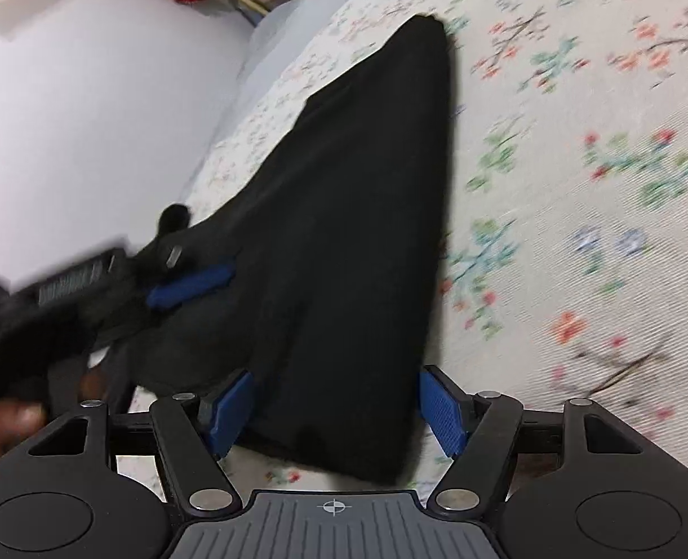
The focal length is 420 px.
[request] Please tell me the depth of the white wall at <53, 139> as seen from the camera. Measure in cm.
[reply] 136.6
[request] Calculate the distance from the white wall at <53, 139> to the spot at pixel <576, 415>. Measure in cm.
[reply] 189.3
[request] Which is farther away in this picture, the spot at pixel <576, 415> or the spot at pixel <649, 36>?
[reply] spot at pixel <649, 36>
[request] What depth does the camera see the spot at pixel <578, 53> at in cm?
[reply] 15.2
